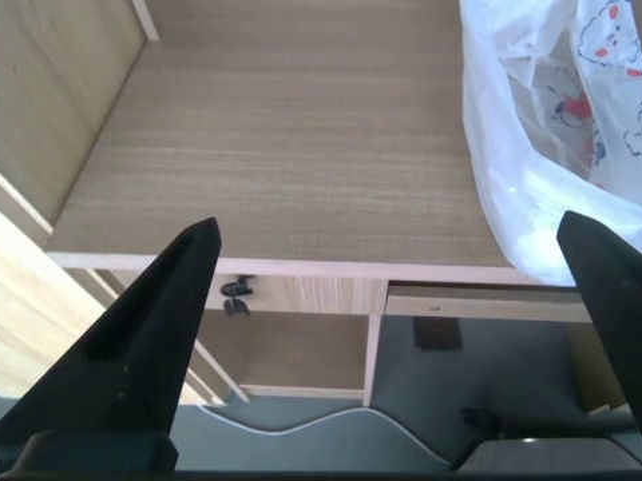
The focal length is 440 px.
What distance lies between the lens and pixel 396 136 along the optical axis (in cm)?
47.3

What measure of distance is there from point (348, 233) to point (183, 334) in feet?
1.00

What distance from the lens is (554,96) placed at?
1.614ft

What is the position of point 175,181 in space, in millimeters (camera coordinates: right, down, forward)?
(-145, -59, 447)

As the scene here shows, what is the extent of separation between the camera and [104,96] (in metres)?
0.50

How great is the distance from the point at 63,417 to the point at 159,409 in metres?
0.02

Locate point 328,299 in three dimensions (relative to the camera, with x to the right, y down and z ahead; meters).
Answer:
(0.009, 0.067, 0.484)

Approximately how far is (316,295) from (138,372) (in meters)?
0.40

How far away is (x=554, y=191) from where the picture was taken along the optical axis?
297 mm

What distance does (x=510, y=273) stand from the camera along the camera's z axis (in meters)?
0.38

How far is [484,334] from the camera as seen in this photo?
3.481 ft

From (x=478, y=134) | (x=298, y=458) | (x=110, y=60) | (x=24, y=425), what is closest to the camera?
(x=24, y=425)

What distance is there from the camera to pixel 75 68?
1.483 feet

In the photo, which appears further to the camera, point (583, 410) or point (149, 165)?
point (583, 410)

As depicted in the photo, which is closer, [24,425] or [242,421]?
[24,425]

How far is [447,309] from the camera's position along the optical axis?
0.50 metres

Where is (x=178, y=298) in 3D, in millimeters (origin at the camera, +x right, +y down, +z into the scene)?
(-33, 14, 103)

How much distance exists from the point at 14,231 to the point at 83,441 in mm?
411

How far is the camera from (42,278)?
0.47 m

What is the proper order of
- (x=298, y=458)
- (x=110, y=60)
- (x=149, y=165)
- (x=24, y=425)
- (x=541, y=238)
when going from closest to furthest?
(x=24, y=425)
(x=541, y=238)
(x=149, y=165)
(x=110, y=60)
(x=298, y=458)

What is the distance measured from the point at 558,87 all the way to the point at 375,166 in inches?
9.86

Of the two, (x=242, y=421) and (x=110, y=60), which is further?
(x=242, y=421)

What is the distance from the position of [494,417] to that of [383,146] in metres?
0.77
